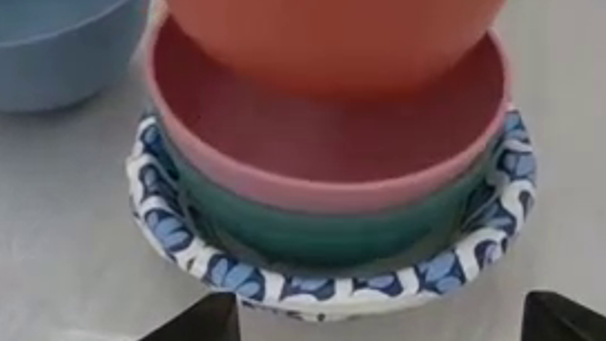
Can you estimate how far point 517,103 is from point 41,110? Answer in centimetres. 27.9 centimetres
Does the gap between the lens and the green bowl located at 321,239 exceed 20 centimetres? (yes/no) yes
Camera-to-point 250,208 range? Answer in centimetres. 27.2 centimetres
